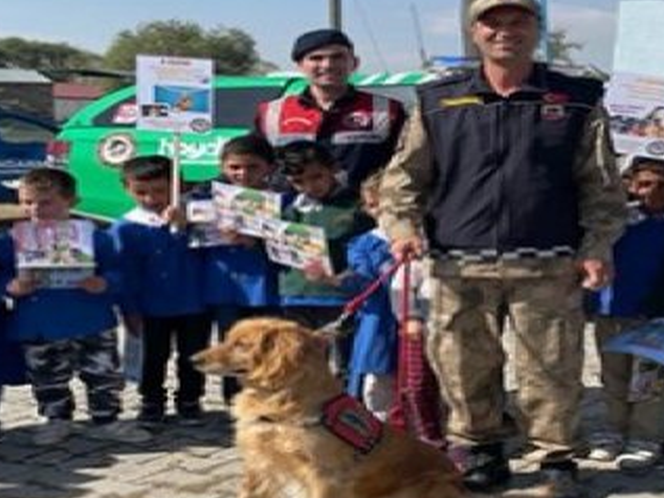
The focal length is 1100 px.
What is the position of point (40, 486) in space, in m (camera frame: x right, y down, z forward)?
(-1.37, 1.13, 5.32)

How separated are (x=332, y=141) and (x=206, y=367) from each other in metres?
2.00

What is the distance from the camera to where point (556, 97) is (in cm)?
457

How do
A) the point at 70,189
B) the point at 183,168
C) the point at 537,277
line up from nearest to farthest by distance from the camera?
the point at 537,277 → the point at 70,189 → the point at 183,168

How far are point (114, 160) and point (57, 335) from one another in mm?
7238

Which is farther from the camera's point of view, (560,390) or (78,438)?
(78,438)

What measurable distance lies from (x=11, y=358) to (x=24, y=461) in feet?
1.93

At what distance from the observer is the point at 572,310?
4703 millimetres

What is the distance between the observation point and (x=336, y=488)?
425 cm

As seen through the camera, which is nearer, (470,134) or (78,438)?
(470,134)

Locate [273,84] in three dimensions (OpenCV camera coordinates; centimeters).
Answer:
(-66, -191, 1292)

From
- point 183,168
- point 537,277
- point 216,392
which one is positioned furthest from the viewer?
point 183,168

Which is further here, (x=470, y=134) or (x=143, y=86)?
(x=143, y=86)

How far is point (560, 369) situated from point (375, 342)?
1145 mm

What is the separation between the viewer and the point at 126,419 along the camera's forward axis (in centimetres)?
644

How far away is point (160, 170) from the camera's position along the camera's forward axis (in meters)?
6.17

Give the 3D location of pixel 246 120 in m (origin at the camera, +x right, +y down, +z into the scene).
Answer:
(-0.97, -1.49, 12.91)

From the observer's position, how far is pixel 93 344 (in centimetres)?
606

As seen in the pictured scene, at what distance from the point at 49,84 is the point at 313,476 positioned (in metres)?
67.0

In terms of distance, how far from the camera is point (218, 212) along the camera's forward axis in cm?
584

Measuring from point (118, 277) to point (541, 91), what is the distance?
8.44 ft

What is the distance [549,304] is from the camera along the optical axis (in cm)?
466

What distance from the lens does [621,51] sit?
14562 millimetres
